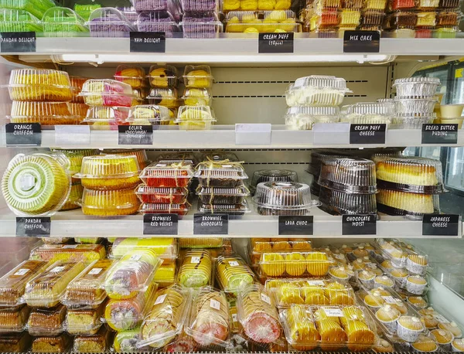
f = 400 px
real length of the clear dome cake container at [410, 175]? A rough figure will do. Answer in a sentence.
It comes to about 0.19 m.
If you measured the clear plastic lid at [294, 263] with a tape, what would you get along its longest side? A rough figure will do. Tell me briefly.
Estimated 0.23 m.
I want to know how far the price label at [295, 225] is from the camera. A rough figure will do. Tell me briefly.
Maybe 1.10 m.
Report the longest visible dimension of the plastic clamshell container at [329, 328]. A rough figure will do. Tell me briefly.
Approximately 0.25 m.
